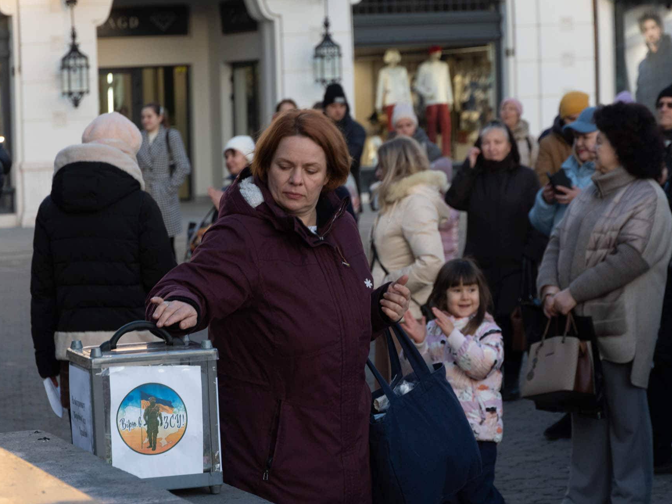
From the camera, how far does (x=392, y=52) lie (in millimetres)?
32808

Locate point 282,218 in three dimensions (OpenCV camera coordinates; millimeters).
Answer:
(-144, -89, 5022)

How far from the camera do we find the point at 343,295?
16.9 ft

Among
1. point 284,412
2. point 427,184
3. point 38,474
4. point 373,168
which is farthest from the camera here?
point 373,168

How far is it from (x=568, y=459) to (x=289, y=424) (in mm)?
5519

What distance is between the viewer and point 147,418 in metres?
4.55

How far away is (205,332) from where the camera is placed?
15961 millimetres

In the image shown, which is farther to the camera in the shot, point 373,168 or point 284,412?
point 373,168

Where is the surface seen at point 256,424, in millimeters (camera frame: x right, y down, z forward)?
(-214, 462, 5027)

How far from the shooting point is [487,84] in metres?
33.4

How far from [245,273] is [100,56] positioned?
29452 mm

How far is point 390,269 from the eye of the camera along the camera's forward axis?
35.3 feet

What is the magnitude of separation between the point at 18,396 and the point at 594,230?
5947mm

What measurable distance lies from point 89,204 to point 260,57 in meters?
25.0

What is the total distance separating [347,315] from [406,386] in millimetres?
501

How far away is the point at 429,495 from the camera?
17.5 ft

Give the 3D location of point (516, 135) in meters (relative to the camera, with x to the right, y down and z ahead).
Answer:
(1.70, -1.10, 17.60)

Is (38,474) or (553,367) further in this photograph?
(553,367)

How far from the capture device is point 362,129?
1908 centimetres

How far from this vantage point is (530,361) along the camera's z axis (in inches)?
339

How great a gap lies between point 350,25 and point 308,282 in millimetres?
26705

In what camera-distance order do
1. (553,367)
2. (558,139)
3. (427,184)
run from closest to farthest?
(553,367) < (427,184) < (558,139)
